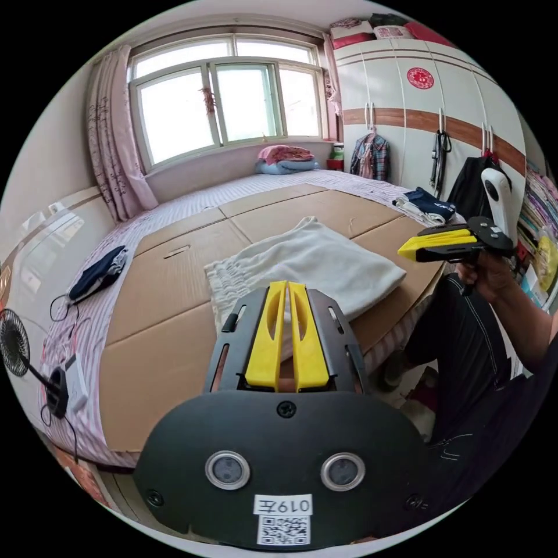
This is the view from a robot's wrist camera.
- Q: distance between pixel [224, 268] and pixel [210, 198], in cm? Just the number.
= 148.4
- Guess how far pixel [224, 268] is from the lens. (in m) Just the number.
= 0.417
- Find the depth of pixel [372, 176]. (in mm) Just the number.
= 2009
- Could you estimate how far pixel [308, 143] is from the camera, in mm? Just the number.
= 2432
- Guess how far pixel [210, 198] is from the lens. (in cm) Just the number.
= 148.7
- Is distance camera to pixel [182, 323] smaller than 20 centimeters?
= no
